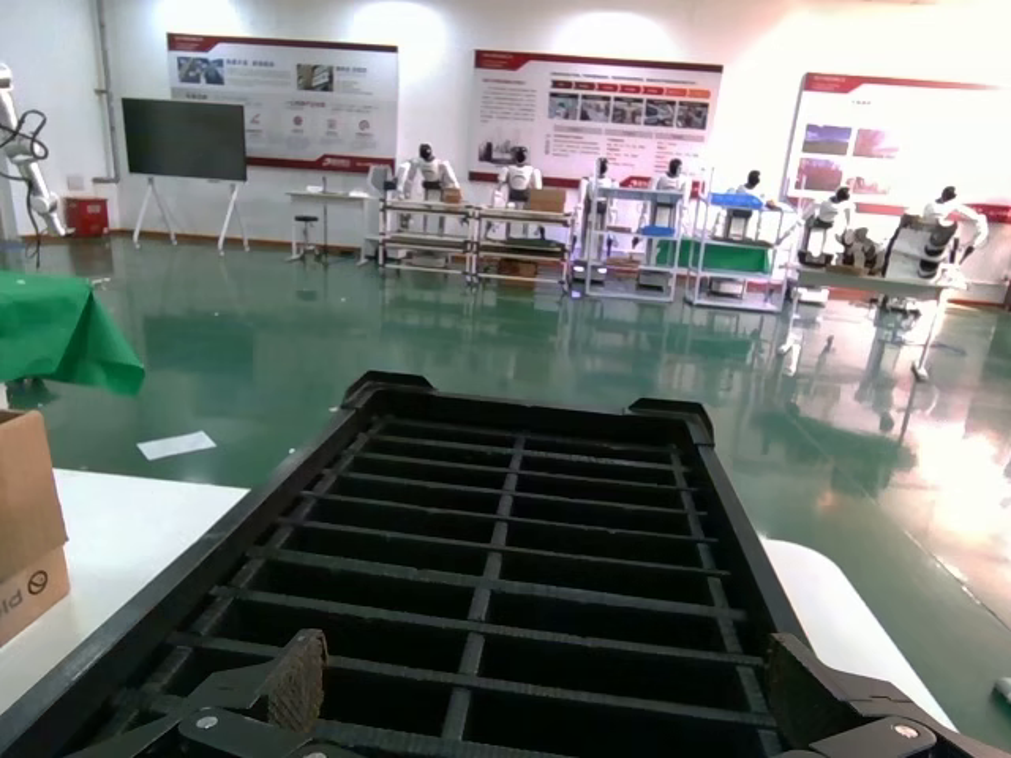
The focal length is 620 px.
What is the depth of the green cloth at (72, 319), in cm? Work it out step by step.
True span ≈ 31.1 cm
Opposite edges: (67, 381), (76, 278)
Span in the image = √((76 - 67)² + (381 - 278)²) = 103 px
Depth = focal length × true span / span in the image = 620 × 31.1 / 103 = 187.2 cm
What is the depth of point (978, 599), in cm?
192.3
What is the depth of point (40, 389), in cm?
301.1
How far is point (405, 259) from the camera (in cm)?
753.5
